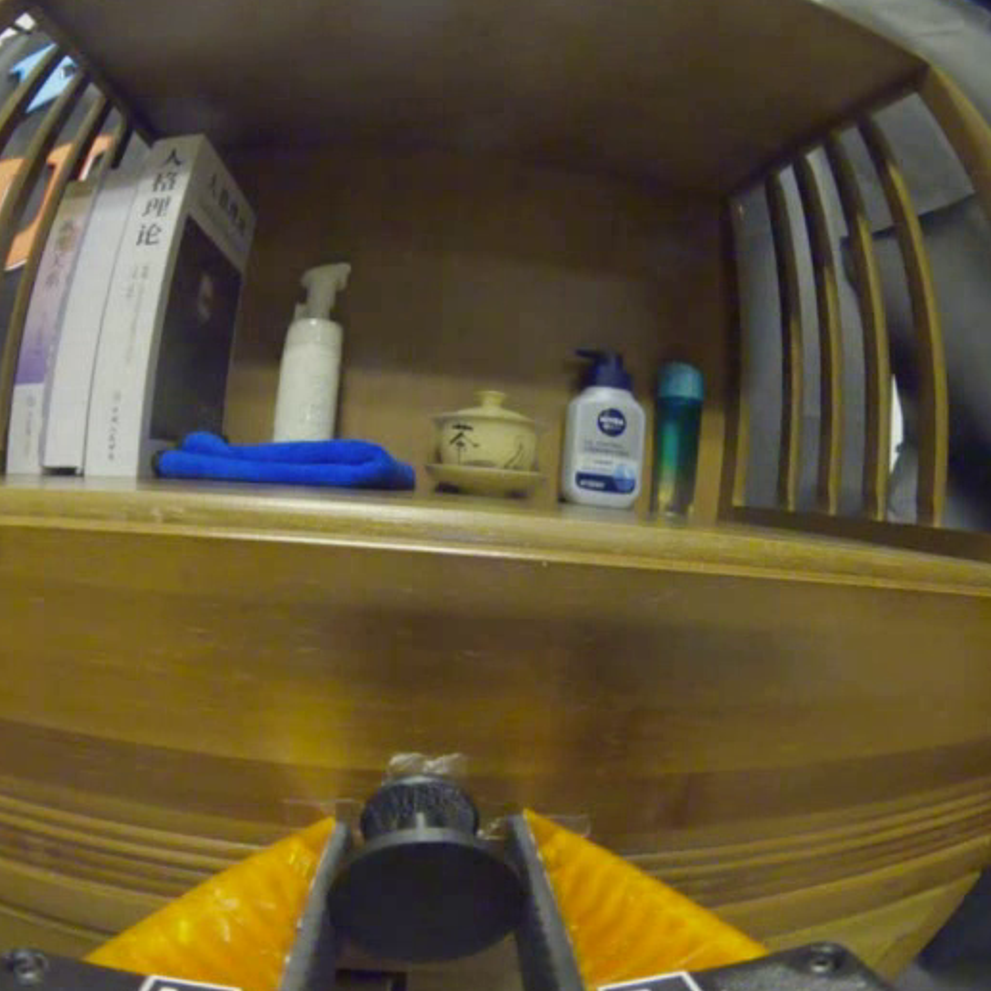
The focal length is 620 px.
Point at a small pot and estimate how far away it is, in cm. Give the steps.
Position in the image: (483, 436)
Endpoints: (436, 430), (537, 430)
Size in the image = 537 - 436 = 101 px
True size: about 7.4 cm
Distance from the camera = focal length * true size / size in the image = 620 * 7.4 / 101 = 45.4 cm
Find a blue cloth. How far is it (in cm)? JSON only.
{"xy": [322, 460], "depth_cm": 36.0}
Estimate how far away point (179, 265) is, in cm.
32.0
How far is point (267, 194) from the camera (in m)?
0.45
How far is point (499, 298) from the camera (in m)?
0.48
